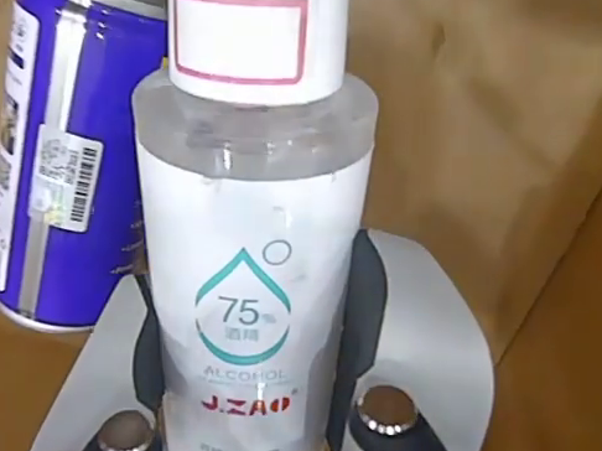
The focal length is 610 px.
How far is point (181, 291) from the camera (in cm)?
9.9
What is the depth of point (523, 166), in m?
0.181
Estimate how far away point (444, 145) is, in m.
0.180
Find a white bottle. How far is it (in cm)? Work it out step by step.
Location: (257, 129)
Opposite edges: (136, 127), (377, 106)
Apparent span = sqrt((377 - 136)^2 + (127 - 106)^2) = 242 px
Physical span ≈ 3.7 cm
Distance from the camera = focal length * physical span / apparent span = 610 * 3.7 / 242 = 9.3 cm
